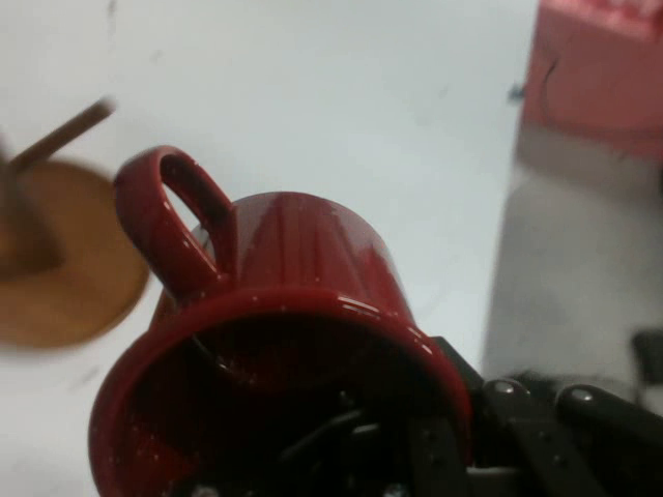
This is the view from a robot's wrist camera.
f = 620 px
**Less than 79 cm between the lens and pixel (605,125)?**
No

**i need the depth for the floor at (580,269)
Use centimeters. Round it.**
It's roughly 116 cm from the lens.

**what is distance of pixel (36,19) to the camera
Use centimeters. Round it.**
Approximately 52 cm.

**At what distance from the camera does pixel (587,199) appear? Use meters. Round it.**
It's about 1.22 m away.

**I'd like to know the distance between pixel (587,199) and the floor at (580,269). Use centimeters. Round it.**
roughly 15 cm

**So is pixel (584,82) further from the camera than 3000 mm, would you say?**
No

